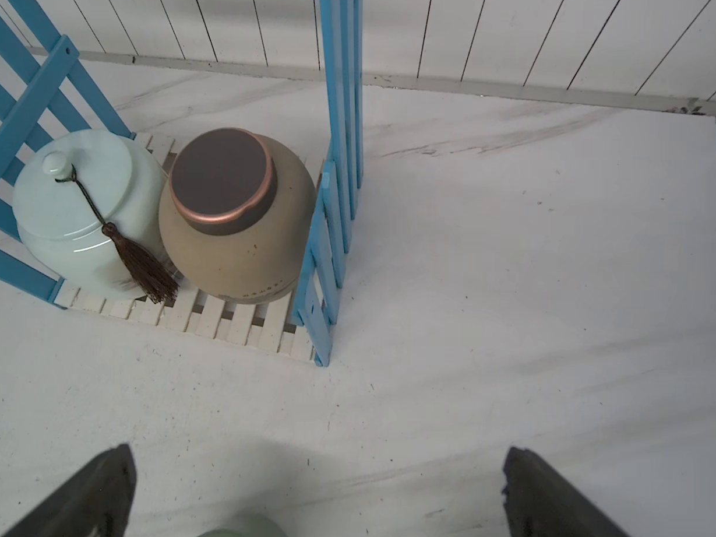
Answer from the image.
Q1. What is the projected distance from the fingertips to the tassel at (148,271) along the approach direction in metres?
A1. 0.222m

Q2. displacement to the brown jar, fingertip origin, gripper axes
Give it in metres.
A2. 0.055m to the left, 0.003m up, 0.180m forward

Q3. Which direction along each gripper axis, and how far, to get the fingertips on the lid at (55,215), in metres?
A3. 0.203m to the left, 0.024m down, 0.214m forward

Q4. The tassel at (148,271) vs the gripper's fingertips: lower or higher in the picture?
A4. Higher

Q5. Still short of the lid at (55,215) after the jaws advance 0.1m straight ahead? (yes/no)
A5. Yes

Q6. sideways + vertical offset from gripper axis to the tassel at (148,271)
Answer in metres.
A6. 0.144m to the left, 0.074m down

